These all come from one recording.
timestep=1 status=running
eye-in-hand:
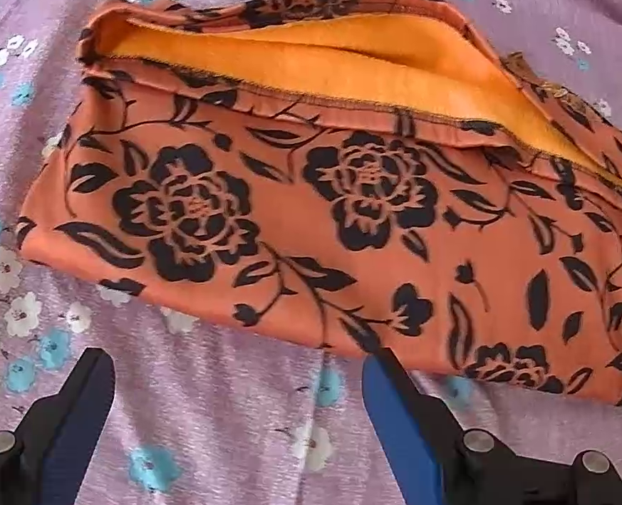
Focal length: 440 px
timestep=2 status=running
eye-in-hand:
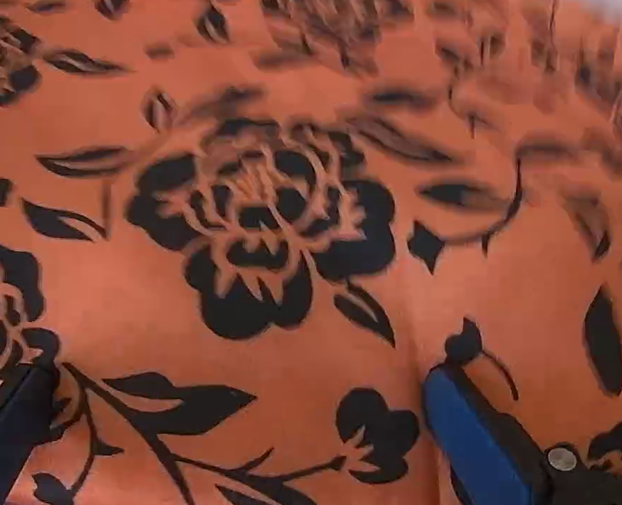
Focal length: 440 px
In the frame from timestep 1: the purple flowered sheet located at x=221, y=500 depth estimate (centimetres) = 19.1
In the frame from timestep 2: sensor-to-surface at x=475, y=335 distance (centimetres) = 12.7
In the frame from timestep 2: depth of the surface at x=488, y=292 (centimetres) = 13.4
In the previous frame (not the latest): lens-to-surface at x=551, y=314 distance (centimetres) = 22.7
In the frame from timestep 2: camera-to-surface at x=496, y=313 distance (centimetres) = 13.1
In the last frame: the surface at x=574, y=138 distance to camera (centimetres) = 17.0
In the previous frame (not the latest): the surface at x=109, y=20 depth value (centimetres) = 20.8
